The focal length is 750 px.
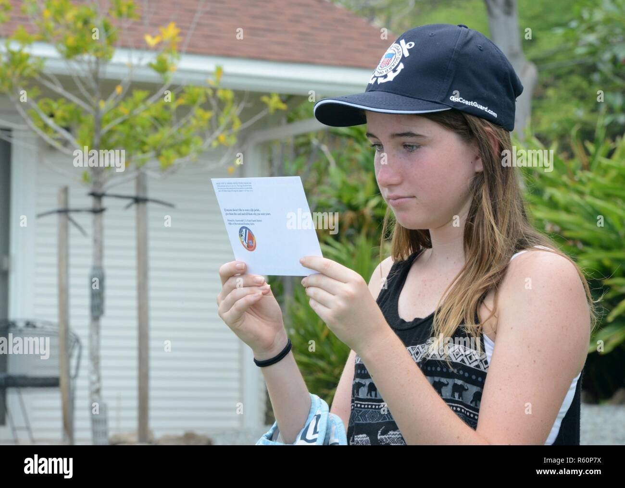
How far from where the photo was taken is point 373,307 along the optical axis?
163cm

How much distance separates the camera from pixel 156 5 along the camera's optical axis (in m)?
7.06

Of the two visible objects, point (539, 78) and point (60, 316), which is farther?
point (539, 78)

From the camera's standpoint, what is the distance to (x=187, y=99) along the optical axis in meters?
5.30

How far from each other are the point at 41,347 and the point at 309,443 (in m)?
5.07

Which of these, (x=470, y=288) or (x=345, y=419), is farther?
(x=345, y=419)

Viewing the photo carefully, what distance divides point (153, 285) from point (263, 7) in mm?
3025

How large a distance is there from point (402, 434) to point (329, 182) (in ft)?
26.9

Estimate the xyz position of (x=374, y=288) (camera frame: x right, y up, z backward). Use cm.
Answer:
(18, -13, -218)

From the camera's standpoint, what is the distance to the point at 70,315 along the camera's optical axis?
23.2 feet

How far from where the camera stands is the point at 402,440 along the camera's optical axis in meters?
1.77

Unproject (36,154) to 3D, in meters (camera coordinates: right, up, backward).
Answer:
(-2.56, 0.83, -6.94)

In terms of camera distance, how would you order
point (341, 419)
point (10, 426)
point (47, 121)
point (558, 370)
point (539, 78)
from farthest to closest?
point (539, 78) → point (10, 426) → point (47, 121) → point (341, 419) → point (558, 370)

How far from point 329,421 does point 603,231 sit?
5.80 meters

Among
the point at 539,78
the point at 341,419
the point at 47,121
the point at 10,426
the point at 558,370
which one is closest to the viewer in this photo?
the point at 558,370

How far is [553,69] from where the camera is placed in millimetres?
20125

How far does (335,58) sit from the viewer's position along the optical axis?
673cm

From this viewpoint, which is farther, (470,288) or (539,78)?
(539,78)

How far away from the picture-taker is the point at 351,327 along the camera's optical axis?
5.32 ft

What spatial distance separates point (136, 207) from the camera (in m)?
5.90

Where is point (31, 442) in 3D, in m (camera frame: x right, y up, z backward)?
(-2.53, -1.79, -6.75)

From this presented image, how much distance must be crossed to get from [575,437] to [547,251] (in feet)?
1.52

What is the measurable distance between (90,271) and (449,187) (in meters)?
5.89
